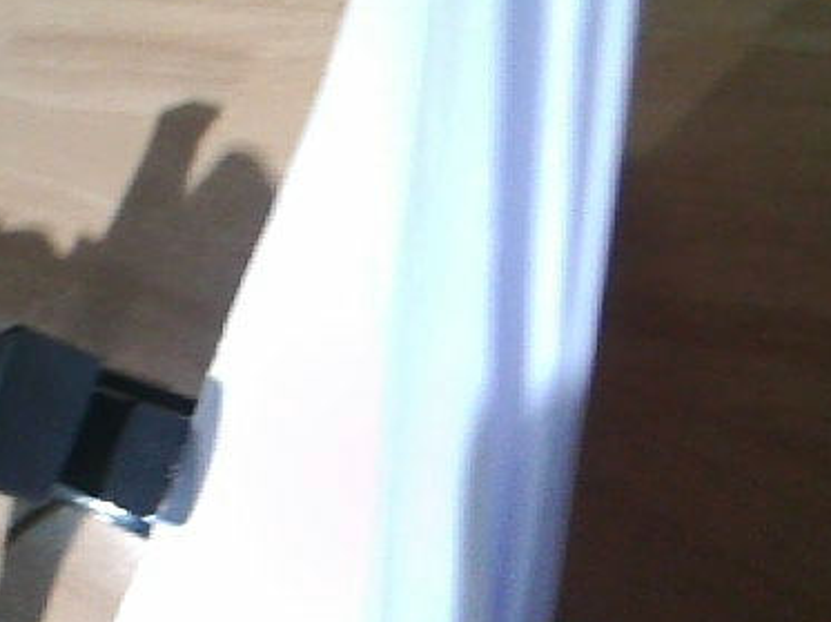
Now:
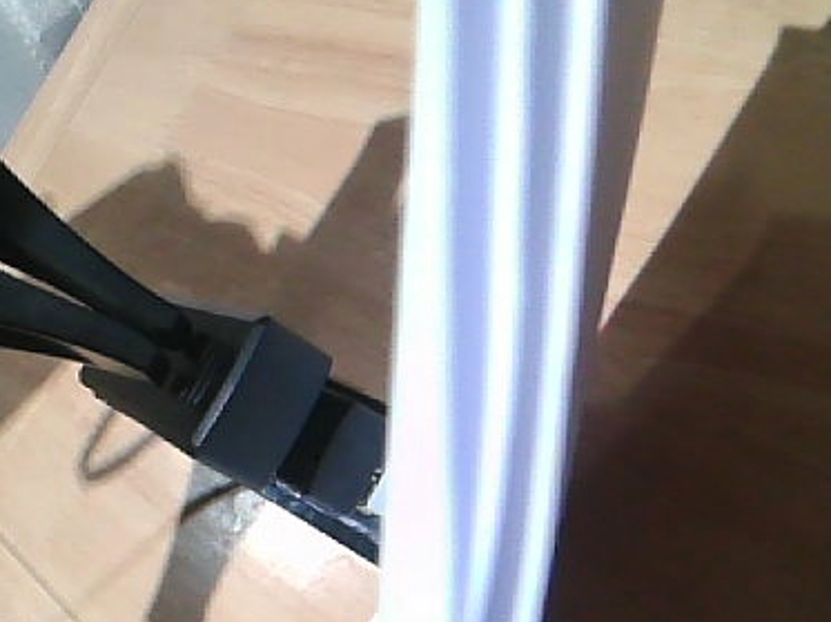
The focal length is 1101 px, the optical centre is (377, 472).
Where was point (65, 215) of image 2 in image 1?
out of view
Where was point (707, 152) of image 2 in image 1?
hidden
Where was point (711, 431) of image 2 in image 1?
hidden
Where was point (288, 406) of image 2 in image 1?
[55, 410]
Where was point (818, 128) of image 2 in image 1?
hidden
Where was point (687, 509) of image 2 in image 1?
hidden
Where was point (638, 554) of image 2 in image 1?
hidden
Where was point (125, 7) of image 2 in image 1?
out of view
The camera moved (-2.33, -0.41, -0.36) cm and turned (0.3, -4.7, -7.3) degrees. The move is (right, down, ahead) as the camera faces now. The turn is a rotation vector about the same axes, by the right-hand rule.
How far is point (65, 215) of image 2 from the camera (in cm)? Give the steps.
Same point in image 1: out of view, so can't triangulate
Depth by eye: about 43.1 cm
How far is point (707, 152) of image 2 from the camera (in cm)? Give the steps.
Same point in image 1: hidden, so can't triangulate
Depth by eye: about 26.6 cm
